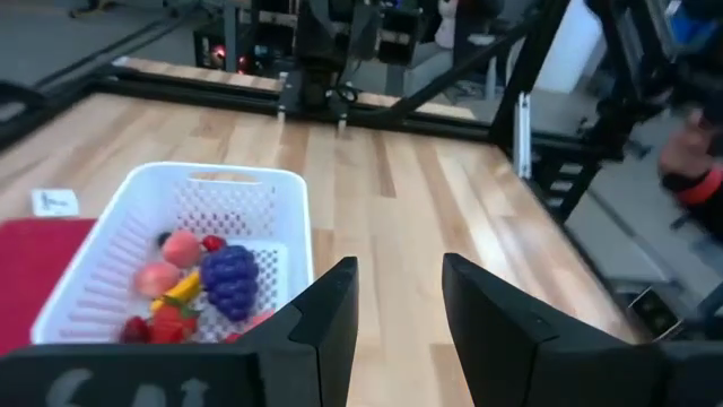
In this photo, which way must the basket located at (x=172, y=197) travel vertically to reach the produce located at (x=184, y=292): up or down? Answer: Down.
To line up sideways with the pink toy fruit located at (x=156, y=278), should the gripper move to the left or to the right? Answer: Left.
In the picture, does the path from the red strawberry located at (x=137, y=331) to the basket located at (x=172, y=197) go down or up? Answer: Up.
Is the basket located at (x=172, y=197) to be moved right or left in the image to line up with the gripper, which stays still? Answer: Right.
So, is the produce currently right of my fingers? Answer: No.
In the frame, are the gripper jaws left or right of the red strawberry located at (x=137, y=331)? Answer: Right.
in the picture, is the basket located at (x=172, y=197) down or up relative to the pink toy fruit located at (x=156, y=278)? Answer: Up.
